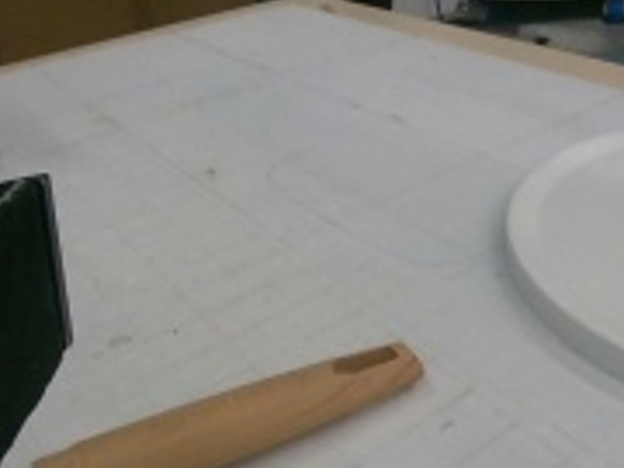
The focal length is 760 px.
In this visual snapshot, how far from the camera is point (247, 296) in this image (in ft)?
1.002

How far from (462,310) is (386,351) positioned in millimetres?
49

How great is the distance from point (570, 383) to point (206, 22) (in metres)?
0.577

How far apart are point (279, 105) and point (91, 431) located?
0.296 m

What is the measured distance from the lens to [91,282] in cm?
32.9

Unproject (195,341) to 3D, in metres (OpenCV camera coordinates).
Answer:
(-0.042, 0.039, 0.284)

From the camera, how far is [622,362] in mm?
239

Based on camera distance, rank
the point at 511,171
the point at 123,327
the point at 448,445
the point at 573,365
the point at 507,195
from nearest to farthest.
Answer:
the point at 448,445
the point at 573,365
the point at 123,327
the point at 507,195
the point at 511,171

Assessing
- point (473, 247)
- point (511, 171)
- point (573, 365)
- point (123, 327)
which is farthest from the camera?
point (511, 171)

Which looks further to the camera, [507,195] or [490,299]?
[507,195]

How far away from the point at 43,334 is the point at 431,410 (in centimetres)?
16.8

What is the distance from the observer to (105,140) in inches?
18.79

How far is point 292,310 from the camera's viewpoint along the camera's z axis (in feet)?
0.965

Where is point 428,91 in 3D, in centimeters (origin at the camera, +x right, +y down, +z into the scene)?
(7.8, -9.5, 49.4)

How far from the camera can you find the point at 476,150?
405 millimetres

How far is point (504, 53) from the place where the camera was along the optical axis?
54.7 cm

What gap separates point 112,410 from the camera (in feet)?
0.843

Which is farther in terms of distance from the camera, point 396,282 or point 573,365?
point 396,282

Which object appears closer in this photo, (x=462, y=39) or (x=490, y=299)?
(x=490, y=299)

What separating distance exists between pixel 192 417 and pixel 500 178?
0.212 meters

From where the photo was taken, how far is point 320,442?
0.233 m

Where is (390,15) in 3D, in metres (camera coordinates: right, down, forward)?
(0.078, -0.218, 0.734)

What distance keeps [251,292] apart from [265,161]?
0.131 metres
